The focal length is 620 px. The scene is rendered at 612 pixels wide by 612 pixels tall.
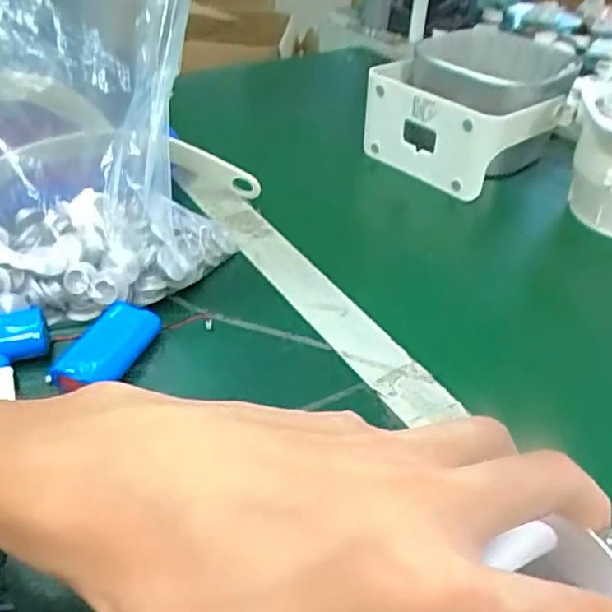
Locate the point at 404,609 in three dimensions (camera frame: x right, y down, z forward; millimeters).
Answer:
(22, 69, 139)

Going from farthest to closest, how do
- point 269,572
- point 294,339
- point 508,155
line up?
1. point 508,155
2. point 294,339
3. point 269,572

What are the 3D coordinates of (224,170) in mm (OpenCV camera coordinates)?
(-69, -115, 526)

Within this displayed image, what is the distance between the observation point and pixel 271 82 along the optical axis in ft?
2.93

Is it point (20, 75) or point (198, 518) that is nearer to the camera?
point (198, 518)

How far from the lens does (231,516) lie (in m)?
0.14

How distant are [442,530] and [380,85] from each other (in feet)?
1.68

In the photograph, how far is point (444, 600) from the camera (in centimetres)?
14.0

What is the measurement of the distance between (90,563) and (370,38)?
97.2cm

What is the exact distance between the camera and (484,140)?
1.752 ft

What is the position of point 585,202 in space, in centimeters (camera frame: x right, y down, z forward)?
(24.1, -8.9, 53.3)

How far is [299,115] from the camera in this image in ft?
3.21

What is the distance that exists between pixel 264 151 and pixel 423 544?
37.67 inches

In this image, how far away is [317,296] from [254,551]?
30.5 centimetres

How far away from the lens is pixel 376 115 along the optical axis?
0.60 m

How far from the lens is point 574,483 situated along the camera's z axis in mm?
174

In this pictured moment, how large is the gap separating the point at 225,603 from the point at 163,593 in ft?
0.05

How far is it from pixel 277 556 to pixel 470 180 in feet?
1.59

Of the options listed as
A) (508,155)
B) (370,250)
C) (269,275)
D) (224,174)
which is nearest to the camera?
(269,275)

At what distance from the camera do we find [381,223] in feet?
2.21

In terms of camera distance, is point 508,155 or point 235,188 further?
point 508,155

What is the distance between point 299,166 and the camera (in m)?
1.10
